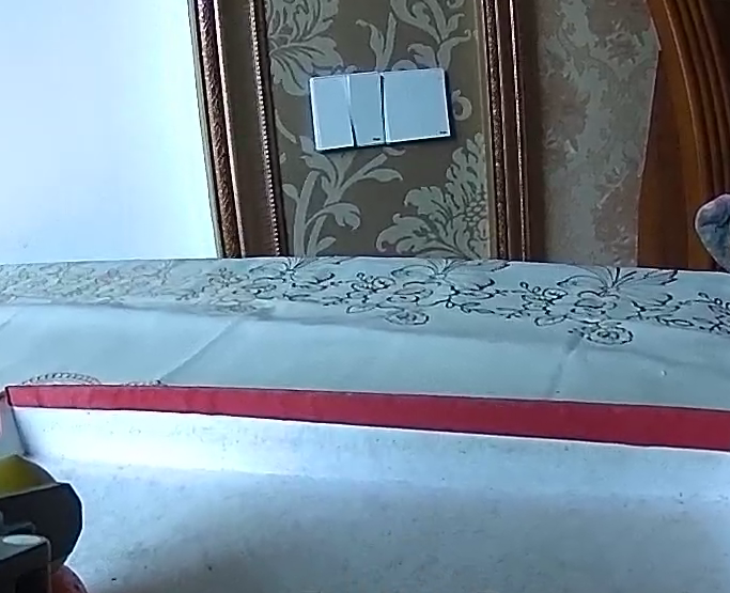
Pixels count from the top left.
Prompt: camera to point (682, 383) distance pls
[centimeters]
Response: 36.0 cm.

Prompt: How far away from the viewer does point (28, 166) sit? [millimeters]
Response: 895 mm.

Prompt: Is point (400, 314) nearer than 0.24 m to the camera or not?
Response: No.

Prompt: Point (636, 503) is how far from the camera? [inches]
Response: 10.2 in.

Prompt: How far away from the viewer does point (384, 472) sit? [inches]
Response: 11.4 in.

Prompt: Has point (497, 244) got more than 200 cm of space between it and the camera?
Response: No.

